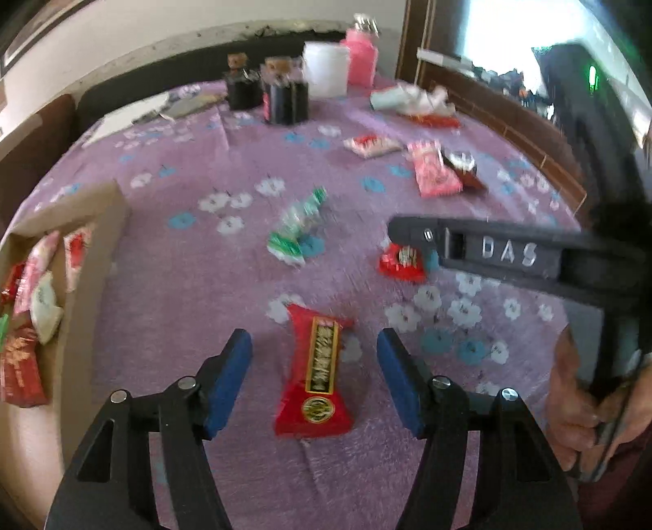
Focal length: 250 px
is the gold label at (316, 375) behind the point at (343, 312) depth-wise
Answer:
nope
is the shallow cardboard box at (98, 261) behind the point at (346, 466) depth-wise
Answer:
yep
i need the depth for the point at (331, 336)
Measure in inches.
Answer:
4.7 in
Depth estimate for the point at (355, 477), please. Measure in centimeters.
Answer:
8.4 cm
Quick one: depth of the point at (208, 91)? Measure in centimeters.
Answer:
40.2 cm
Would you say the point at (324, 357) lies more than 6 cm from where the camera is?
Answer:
yep
